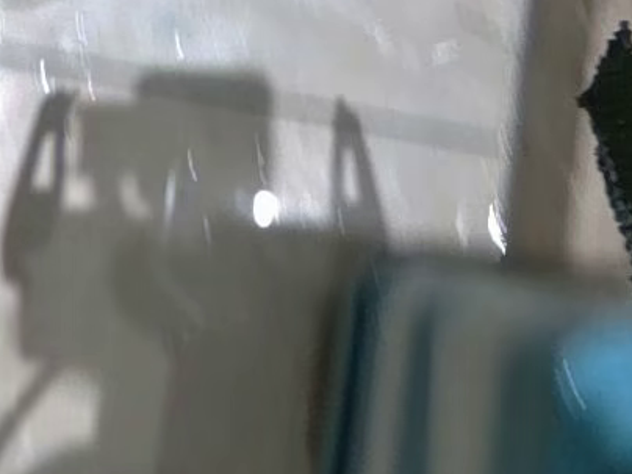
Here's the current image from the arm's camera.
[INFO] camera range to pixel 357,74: 363 mm
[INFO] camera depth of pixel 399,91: 368 mm
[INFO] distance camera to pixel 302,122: 357 mm
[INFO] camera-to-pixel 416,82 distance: 371 mm
